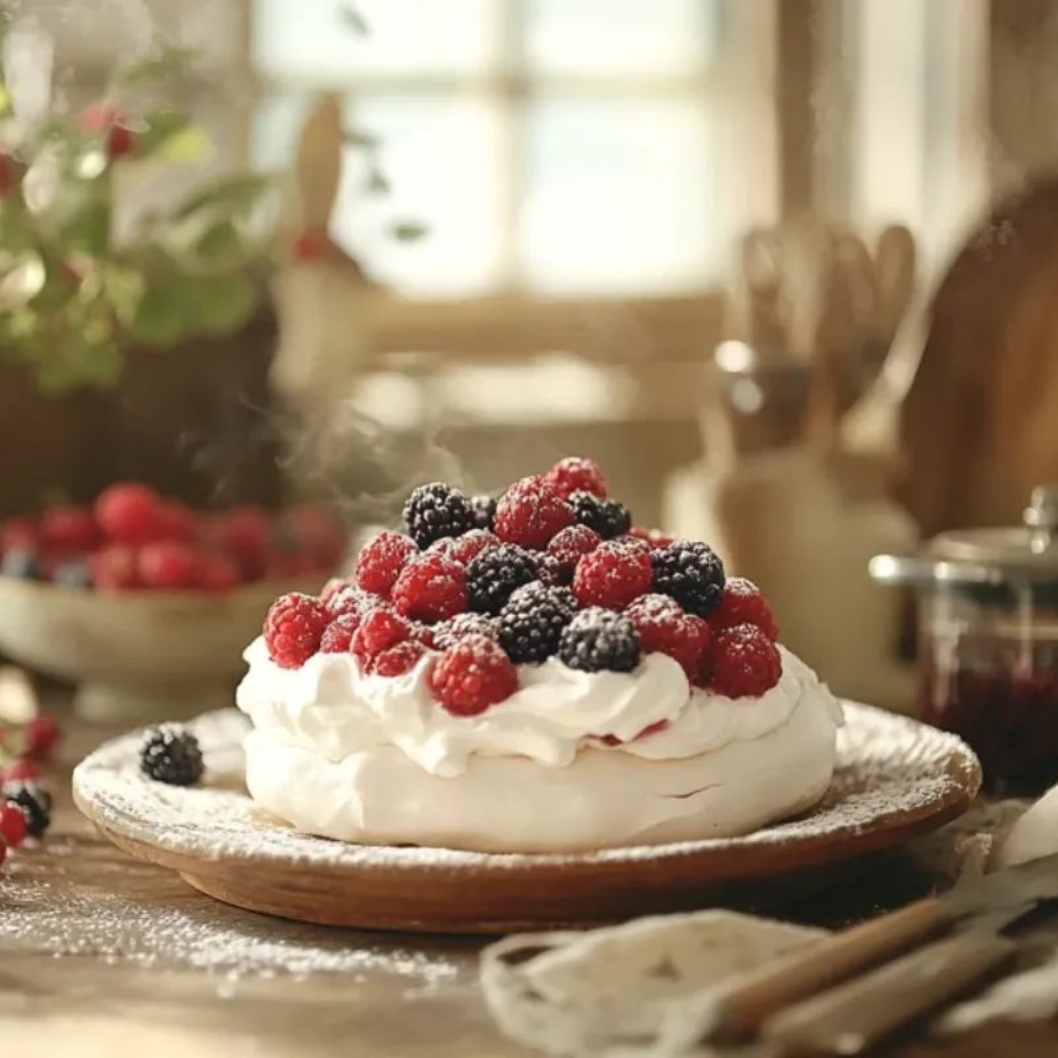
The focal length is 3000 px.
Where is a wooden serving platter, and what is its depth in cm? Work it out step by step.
Location: (524, 888)
Edges: (123, 849), (968, 804)
Span in the image = sqrt((968 - 123)^2 + (849 - 804)^2) = 846 px
Physical span ≈ 27.8 cm
Distance = focal length * physical span / span in the image = 3000 * 27.8 / 846 = 98.6 cm
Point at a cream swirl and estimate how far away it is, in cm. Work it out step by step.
Location: (515, 721)
Edges: (238, 706), (837, 716)
Span in the image = sqrt((837 - 238)^2 + (716 - 706)^2) = 599 px
Physical span ≈ 19.9 cm
Distance = focal length * physical span / span in the image = 3000 * 19.9 / 599 = 99.7 cm
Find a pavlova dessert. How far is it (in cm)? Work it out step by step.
Location: (533, 687)
Edges: (242, 683), (833, 697)
Span in the image = sqrt((833 - 242)^2 + (697 - 683)^2) = 591 px
Physical span ≈ 19.9 cm
Distance = focal length * physical span / span in the image = 3000 * 19.9 / 591 = 101.0 cm
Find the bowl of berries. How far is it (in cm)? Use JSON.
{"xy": [136, 594], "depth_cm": 138.2}
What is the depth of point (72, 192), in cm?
143.1
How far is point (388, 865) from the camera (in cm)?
96.3
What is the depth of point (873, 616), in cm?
144.6
